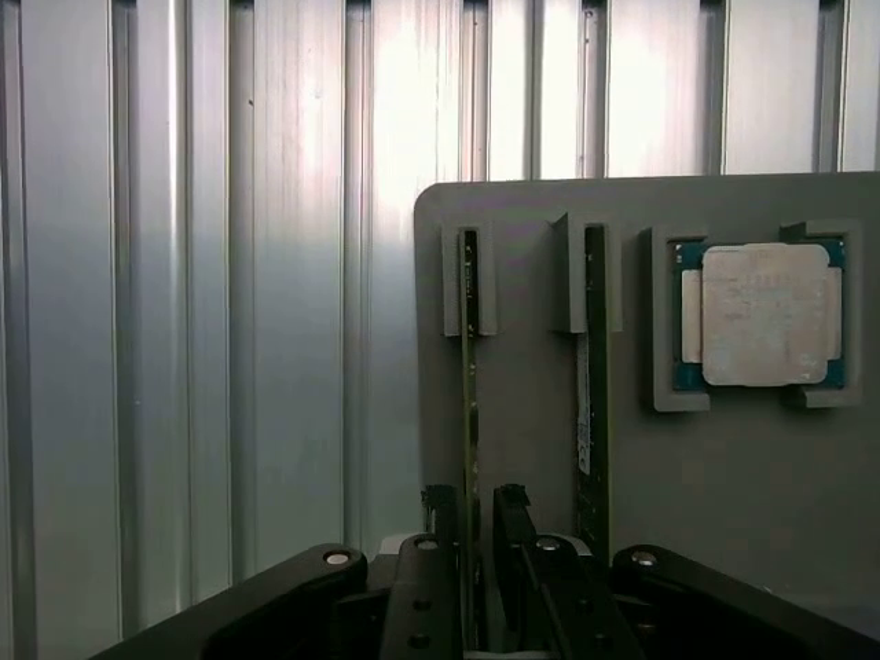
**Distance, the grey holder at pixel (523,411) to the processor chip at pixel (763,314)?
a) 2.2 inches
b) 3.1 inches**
b)

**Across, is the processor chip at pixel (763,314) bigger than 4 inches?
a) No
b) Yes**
a)

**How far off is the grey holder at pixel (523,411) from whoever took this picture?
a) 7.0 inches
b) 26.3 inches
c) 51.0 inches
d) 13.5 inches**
a)

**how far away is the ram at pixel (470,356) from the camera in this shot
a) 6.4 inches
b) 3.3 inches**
a)

